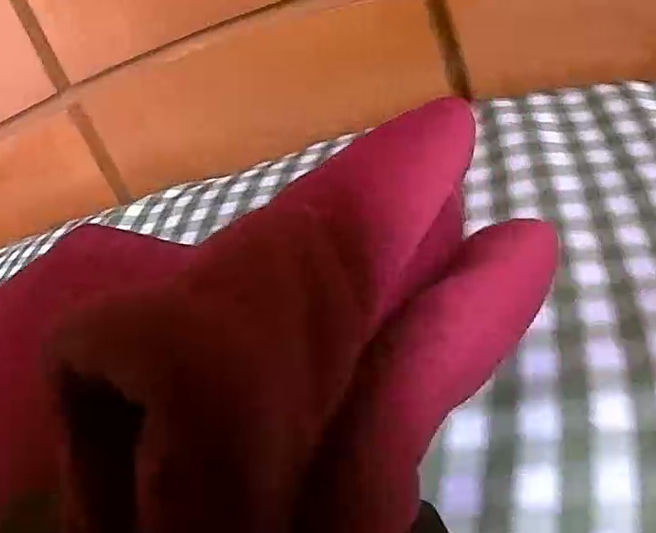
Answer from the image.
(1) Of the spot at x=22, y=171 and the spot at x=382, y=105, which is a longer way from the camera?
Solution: The spot at x=22, y=171.
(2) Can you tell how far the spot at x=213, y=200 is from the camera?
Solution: Around 48.2 cm.
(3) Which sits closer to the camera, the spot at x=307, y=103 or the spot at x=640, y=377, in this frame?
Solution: The spot at x=640, y=377.
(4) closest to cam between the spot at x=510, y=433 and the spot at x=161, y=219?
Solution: The spot at x=510, y=433.
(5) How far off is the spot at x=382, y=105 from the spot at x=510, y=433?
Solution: Around 36.9 cm.
